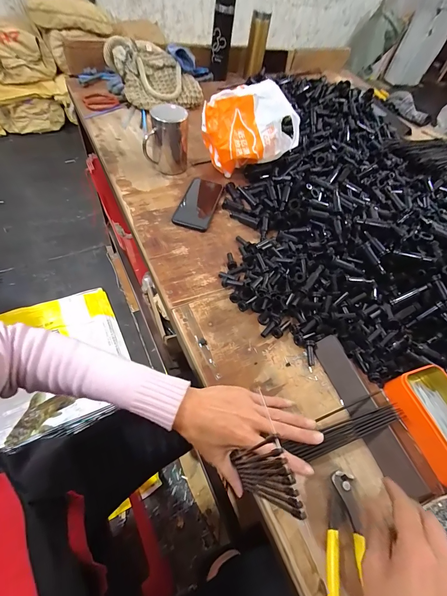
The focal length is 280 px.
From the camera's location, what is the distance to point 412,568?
214mm

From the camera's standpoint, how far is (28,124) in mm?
1752

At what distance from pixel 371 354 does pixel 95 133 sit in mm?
791

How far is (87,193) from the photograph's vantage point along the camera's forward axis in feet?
4.838

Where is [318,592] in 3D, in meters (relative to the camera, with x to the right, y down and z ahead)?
(0.099, 0.308, 0.291)

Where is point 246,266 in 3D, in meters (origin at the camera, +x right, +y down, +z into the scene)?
(0.043, -0.059, 0.516)

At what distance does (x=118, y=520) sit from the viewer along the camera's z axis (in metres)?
0.849

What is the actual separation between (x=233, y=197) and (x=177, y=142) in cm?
18.2

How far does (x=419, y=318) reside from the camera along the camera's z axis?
0.477 metres

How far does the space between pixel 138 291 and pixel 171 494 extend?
718 mm

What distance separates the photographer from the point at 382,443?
1.213 ft

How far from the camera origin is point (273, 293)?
48.4cm

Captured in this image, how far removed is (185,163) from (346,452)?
2.147 feet

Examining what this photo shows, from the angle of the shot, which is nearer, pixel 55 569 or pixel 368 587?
pixel 368 587

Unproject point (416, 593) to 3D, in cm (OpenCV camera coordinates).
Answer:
(14.1, 21.6, 20.3)

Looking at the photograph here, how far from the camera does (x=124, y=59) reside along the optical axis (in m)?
0.791

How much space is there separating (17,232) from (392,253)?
1620mm

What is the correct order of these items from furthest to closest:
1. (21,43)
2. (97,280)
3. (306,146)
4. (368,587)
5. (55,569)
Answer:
(21,43) > (97,280) > (306,146) > (55,569) > (368,587)

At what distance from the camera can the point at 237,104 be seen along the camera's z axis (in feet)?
1.859

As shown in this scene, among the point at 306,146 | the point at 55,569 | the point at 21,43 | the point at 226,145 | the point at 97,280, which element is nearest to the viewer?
the point at 55,569

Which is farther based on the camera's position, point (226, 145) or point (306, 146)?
point (306, 146)

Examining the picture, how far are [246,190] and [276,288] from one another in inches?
10.39

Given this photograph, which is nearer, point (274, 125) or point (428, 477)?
point (428, 477)
